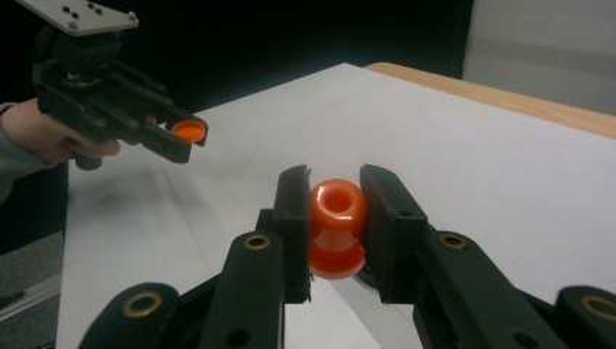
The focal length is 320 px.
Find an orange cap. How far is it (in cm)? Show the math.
Pixel: (189, 130)
Endpoints: (172, 130), (205, 130)
Size in the image = 205 - 172 = 33 px
Actual size ~ 2.7 cm
Depth = focal length * actual size / size in the image = 320 * 2.7 / 33 = 26.2 cm
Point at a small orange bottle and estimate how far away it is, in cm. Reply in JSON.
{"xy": [339, 204], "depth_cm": 8.5}
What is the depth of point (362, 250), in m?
0.091
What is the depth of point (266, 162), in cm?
36.8
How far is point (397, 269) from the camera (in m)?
0.072
